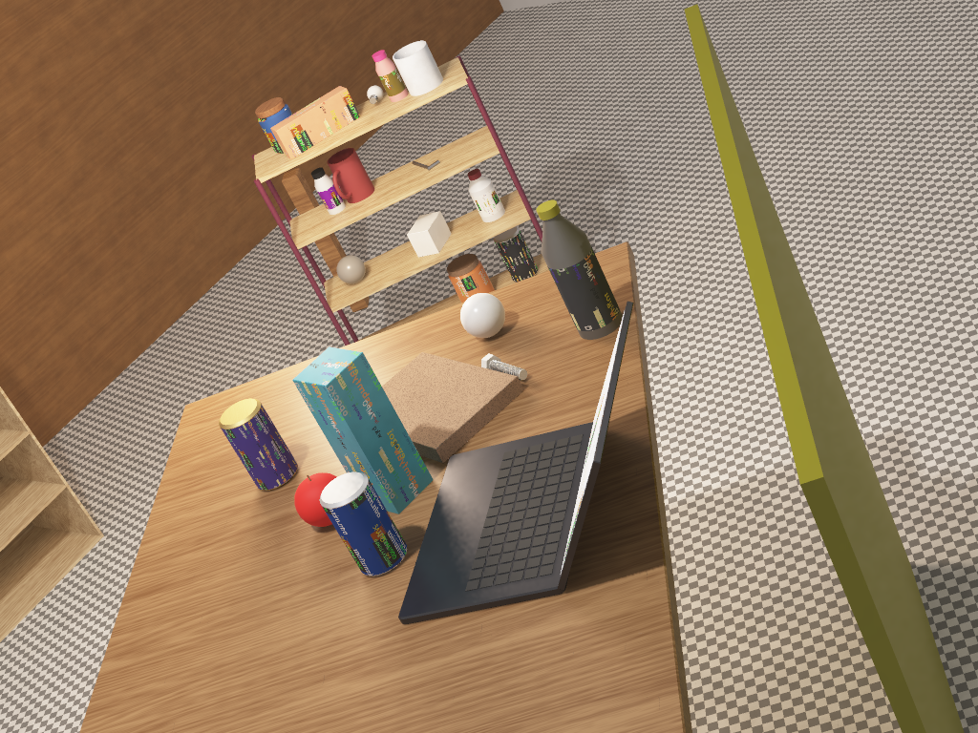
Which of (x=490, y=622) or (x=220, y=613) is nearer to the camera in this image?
(x=490, y=622)

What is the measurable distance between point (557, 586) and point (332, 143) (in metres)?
1.915

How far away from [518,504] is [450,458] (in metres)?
0.183

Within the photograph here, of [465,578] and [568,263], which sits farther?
[568,263]

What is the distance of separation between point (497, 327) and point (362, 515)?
1.644 feet

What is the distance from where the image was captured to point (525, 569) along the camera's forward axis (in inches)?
75.06

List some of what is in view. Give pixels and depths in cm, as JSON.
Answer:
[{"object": "ball", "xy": [482, 315], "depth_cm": 238.5}, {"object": "box", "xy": [363, 426], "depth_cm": 208.1}]

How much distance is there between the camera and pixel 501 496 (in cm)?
205.0

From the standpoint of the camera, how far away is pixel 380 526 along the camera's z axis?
201.1cm

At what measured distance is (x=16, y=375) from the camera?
4.625m

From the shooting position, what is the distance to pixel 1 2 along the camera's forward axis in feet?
14.976

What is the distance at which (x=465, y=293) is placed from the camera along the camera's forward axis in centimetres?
383.8

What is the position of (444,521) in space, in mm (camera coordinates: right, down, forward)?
(-56, 195, 2057)

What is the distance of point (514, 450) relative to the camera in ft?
6.962

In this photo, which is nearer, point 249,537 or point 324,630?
point 324,630

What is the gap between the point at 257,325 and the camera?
187.49 inches

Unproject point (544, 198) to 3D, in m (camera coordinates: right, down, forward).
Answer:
(0.159, -0.477, 4.656)

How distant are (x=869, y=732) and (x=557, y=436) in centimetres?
83.3
